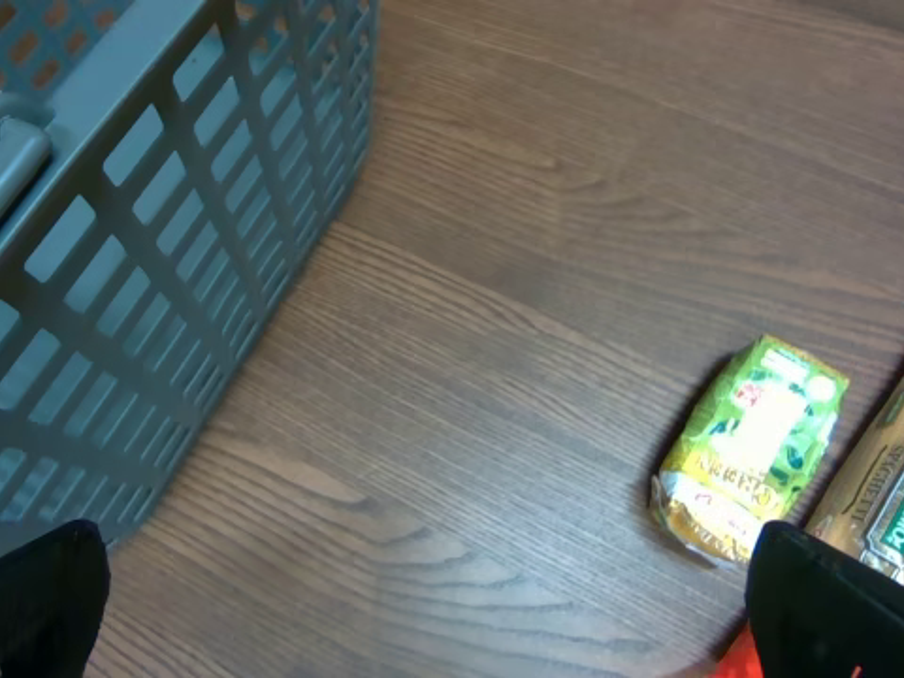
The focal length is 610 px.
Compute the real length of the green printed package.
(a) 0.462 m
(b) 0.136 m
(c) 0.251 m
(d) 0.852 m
(b) 0.136 m
